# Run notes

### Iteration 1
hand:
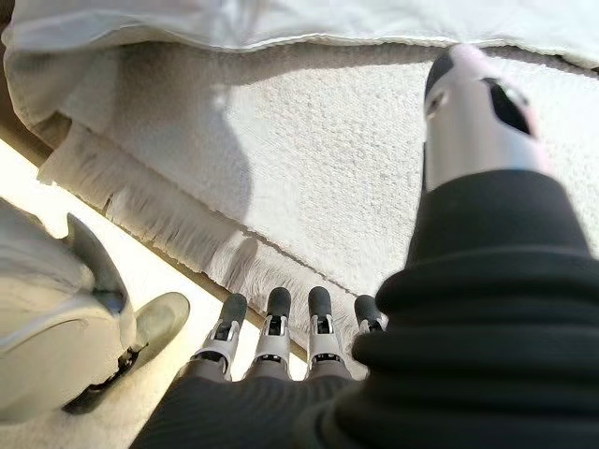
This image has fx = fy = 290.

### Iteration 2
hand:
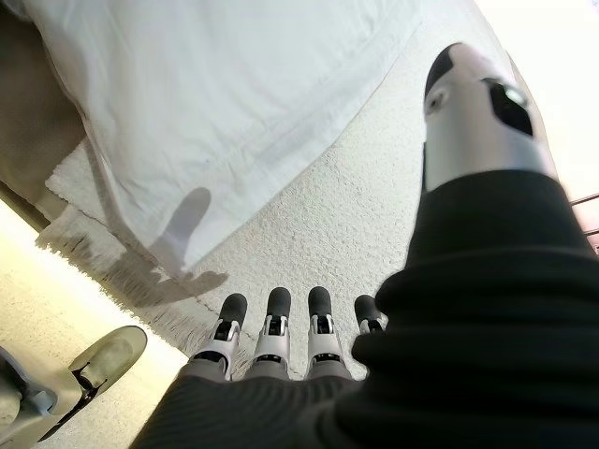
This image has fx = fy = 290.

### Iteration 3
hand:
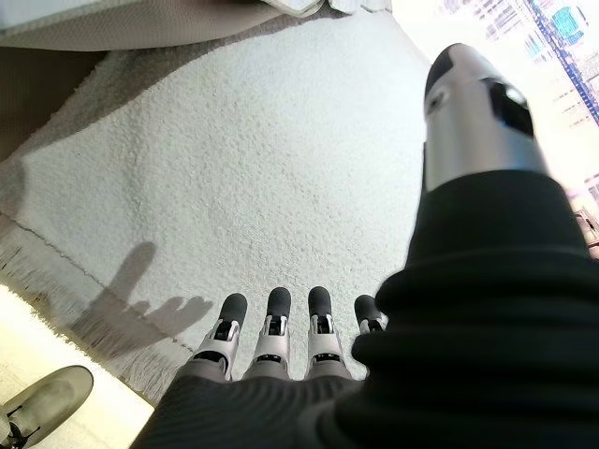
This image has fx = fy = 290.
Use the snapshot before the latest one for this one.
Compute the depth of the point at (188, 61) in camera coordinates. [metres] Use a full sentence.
The distance between the camera and the point at (188, 61) comes out to 0.264 meters.

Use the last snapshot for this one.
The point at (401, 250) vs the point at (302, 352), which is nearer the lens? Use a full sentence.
Checking the point at (401, 250) against the point at (302, 352), the one with less depth is the point at (302, 352).

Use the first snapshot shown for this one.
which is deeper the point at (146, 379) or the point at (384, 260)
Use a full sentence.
Between the point at (146, 379) and the point at (384, 260), the object deeper in the scene is the point at (146, 379).

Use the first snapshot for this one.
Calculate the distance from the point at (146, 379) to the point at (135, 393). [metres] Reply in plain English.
Straight-line distance, the point at (146, 379) to the point at (135, 393): 0.021 meters.

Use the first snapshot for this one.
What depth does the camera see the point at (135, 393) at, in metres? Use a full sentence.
The point at (135, 393) sits 0.424 meters from the camera.

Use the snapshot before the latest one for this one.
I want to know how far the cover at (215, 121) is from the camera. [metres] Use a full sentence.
Looking through the camera, the cover at (215, 121) is about 0.290 meters away.

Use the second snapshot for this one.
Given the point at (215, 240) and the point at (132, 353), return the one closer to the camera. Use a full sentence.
Looking at the point at (215, 240) and the point at (132, 353), the camera sits closer to the point at (215, 240).

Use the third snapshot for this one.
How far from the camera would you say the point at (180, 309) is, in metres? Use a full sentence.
The camera depth at the point at (180, 309) is 0.303 meters.

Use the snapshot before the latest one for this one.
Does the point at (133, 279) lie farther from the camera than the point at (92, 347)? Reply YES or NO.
NO

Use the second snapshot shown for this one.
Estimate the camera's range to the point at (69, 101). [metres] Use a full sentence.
The point at (69, 101) appears at a camera distance of 0.307 meters.

